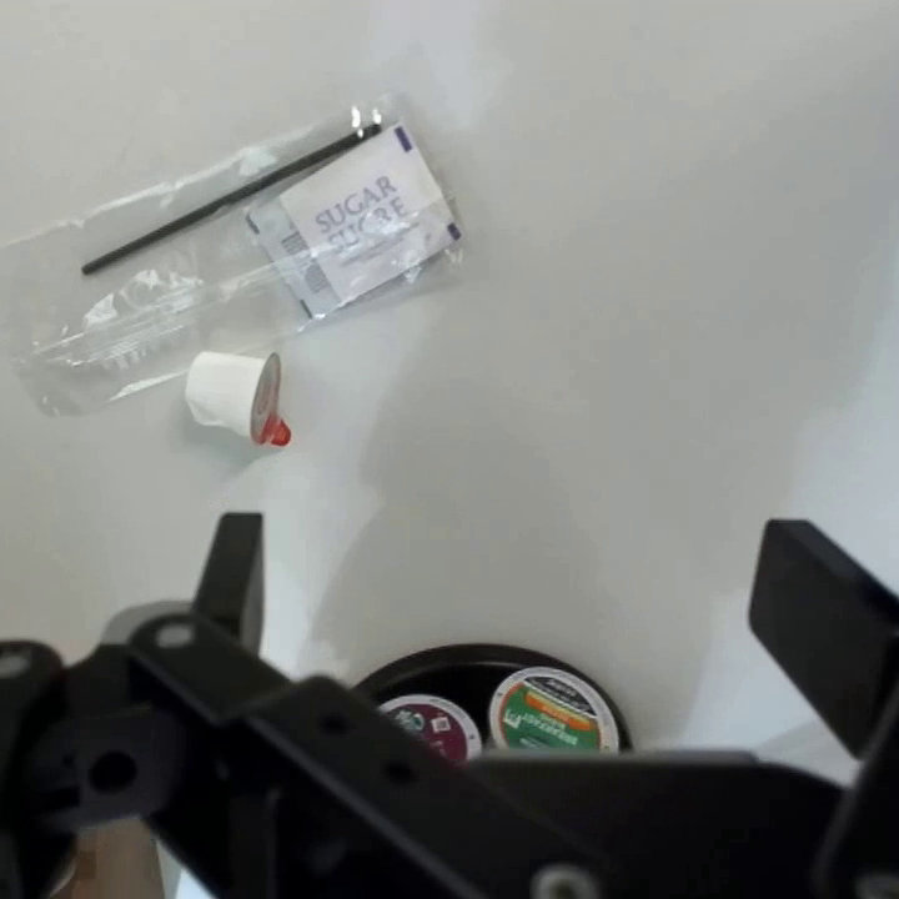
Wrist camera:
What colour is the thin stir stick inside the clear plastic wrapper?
The stir stick is black.
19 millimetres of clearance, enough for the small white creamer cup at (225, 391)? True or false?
false
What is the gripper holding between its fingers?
Nothing; its fingers are open.
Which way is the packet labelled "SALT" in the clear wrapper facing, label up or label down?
The packet is label up, but it reads "SUGAR" rather than "SALT".
